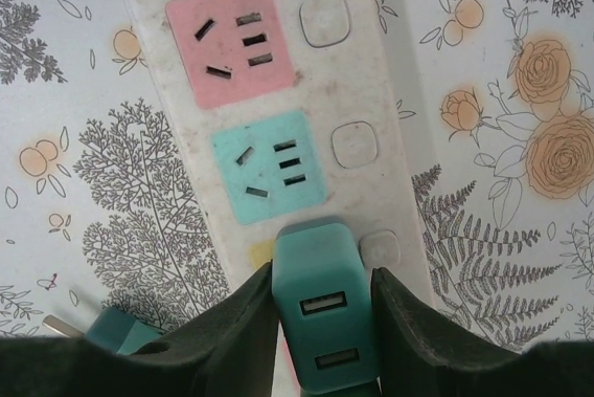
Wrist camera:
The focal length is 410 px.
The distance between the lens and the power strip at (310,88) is 0.139 m.
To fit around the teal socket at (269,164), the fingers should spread 0.034 m.
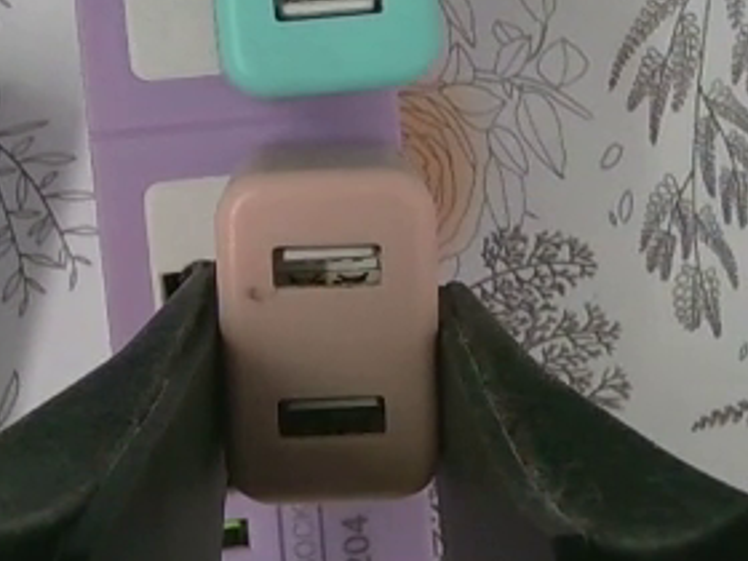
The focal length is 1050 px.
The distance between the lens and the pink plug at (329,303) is 0.121 m.
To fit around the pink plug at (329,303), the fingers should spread 0.025 m.
